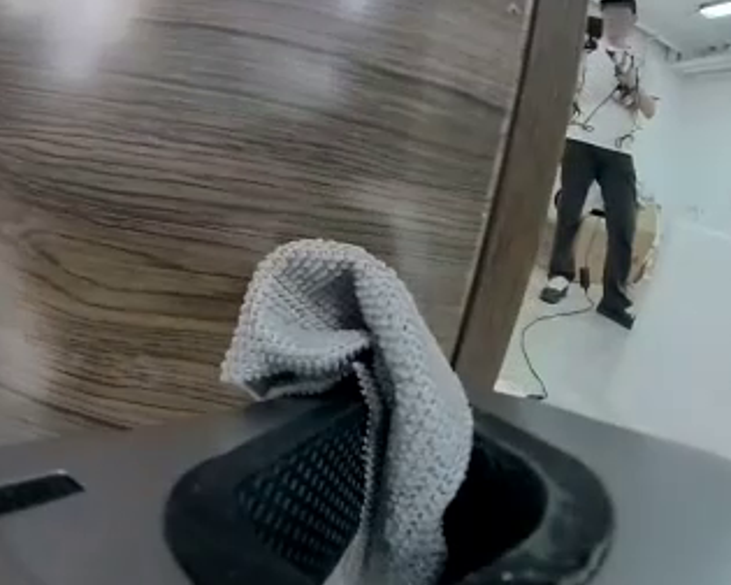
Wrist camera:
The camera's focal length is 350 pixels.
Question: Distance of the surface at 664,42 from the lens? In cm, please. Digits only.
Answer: 256.7

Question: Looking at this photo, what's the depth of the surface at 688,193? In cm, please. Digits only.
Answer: 309.2

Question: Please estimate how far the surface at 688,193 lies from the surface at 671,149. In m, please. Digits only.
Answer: 0.637

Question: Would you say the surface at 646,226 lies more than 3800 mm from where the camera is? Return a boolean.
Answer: False

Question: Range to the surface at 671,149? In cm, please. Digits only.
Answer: 320.3

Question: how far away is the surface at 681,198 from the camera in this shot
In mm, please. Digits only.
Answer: 3187

